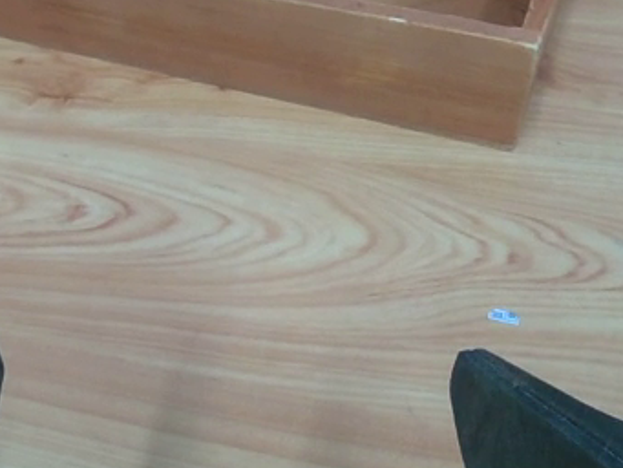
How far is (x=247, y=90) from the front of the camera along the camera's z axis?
302 mm

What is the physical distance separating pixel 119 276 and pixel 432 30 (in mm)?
127

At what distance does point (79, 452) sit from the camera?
225 millimetres

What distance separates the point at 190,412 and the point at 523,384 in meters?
0.13

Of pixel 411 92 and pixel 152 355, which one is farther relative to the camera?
pixel 411 92

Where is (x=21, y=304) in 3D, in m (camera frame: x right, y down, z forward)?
(-0.097, 0.023, 0.255)

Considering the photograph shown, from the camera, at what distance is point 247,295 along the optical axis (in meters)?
0.25

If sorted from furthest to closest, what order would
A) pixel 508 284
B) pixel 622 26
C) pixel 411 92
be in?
pixel 622 26 > pixel 411 92 > pixel 508 284

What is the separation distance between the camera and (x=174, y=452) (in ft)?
0.73

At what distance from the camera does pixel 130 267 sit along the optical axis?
10.28 inches

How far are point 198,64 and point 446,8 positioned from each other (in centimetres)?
10.0

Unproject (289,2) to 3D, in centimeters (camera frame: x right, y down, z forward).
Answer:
(-0.8, -7.5, 25.9)

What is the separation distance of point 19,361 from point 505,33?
18.0 centimetres

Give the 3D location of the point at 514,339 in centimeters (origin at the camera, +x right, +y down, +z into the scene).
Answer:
(5.9, 3.1, 24.0)

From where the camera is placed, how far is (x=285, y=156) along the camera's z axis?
11.20 inches

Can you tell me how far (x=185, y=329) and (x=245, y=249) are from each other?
0.114 ft

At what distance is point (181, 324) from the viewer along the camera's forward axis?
24.8 centimetres

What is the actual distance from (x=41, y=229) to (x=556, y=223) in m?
0.17

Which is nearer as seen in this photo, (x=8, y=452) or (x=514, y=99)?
(x=8, y=452)

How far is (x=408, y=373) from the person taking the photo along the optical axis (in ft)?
0.77

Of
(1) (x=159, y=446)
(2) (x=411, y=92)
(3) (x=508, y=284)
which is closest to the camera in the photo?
(1) (x=159, y=446)

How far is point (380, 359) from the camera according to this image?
238 mm
